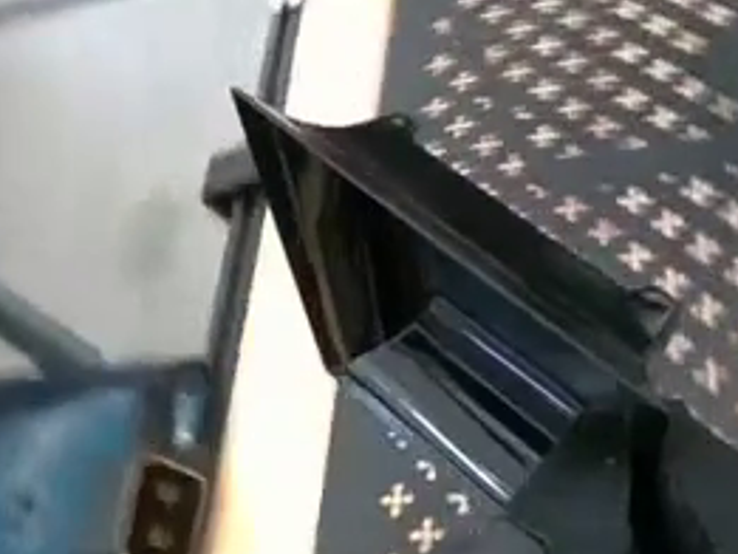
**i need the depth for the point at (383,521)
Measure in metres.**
about 0.206 metres

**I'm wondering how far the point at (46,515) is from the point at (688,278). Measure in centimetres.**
about 58.4 centimetres

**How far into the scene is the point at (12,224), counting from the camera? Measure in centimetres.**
about 196.5 centimetres

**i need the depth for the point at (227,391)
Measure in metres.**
about 0.440 metres

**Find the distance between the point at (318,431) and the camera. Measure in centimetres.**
about 40.7 centimetres

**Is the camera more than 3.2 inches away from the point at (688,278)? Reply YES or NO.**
YES

